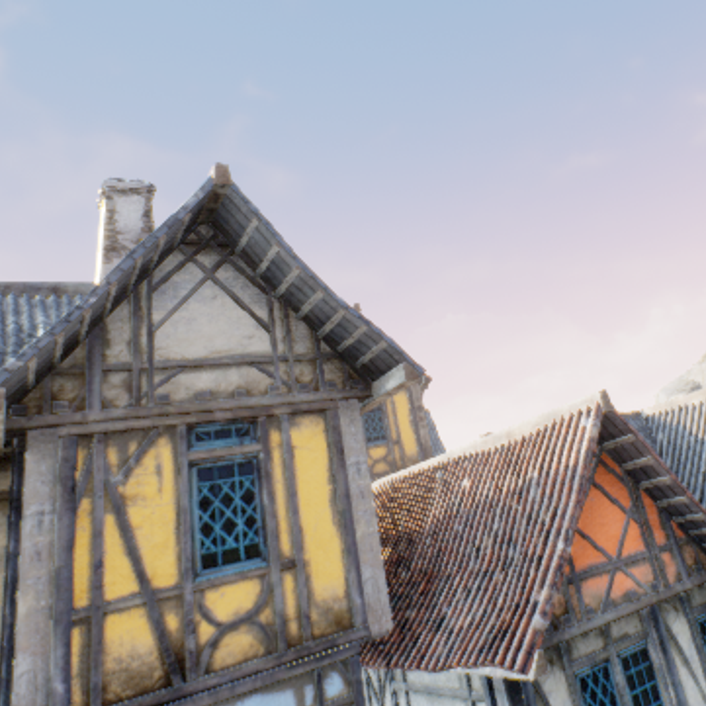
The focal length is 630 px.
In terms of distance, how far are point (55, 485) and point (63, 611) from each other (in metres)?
1.26

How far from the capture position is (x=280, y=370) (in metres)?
9.26

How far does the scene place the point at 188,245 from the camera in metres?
9.30

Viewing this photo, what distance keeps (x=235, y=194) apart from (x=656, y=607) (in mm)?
9042

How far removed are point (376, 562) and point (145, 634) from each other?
279 cm

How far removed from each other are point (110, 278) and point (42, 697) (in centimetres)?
415

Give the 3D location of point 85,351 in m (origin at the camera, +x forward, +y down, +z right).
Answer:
(8.38, -0.11, -3.19)

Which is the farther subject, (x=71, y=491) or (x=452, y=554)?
(x=452, y=554)

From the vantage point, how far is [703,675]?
10136 millimetres

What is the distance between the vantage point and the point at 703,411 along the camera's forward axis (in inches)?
494

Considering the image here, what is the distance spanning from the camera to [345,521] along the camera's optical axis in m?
8.98

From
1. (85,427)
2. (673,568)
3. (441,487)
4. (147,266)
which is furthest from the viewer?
(441,487)

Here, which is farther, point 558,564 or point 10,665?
point 558,564

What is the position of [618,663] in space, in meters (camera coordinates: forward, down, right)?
(9.65, 4.53, 3.99)

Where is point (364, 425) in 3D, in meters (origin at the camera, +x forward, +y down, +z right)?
(22.65, 2.36, 0.55)

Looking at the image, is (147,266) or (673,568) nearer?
(147,266)

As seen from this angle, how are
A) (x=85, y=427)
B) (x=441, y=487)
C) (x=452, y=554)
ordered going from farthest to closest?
(x=441, y=487) > (x=452, y=554) > (x=85, y=427)

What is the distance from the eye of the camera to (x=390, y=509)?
1469 centimetres

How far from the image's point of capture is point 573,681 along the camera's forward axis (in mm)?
9244

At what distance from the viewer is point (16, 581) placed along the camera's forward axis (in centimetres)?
783

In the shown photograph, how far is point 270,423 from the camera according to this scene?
356 inches

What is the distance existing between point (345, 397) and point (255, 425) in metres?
1.31

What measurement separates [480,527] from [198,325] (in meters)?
5.61
